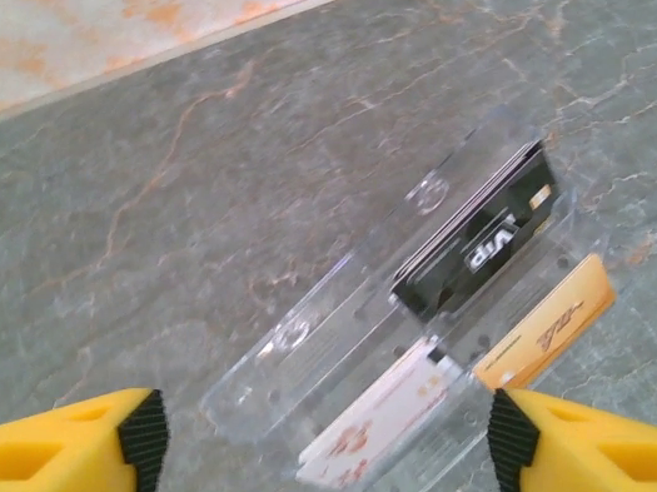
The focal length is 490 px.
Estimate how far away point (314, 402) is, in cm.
24.8
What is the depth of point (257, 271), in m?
0.35
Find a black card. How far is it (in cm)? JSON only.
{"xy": [477, 248], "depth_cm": 23.4}
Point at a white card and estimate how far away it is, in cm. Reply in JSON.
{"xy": [377, 417], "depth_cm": 24.1}
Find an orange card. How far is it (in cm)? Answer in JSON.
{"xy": [544, 323], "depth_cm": 25.2}
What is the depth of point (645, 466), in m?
0.07
